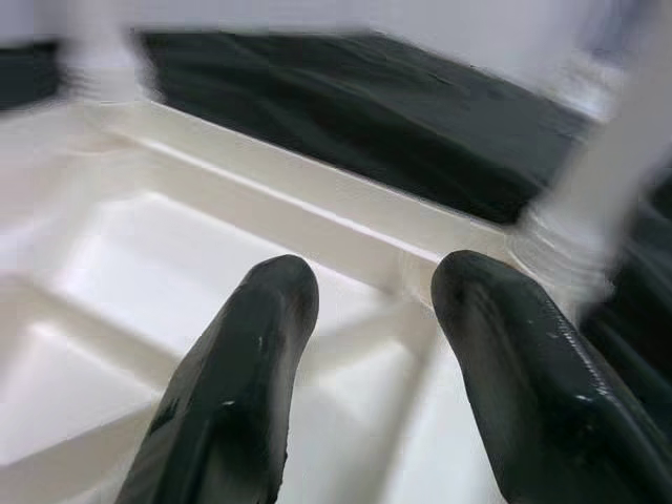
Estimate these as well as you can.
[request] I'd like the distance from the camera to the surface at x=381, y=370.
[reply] It's about 7.7 inches away.
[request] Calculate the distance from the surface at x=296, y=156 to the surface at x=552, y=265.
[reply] Around 6.3 inches.
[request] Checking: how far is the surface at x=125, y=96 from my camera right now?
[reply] It's about 11.0 inches away.
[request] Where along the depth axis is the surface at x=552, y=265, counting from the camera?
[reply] Roughly 8.8 inches from the viewpoint.
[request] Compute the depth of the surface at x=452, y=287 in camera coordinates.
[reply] Somewhere near 3.5 inches.
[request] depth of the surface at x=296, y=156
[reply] Roughly 10.6 inches from the viewpoint.
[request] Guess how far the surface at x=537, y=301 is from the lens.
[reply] I'd estimate 2.7 inches.
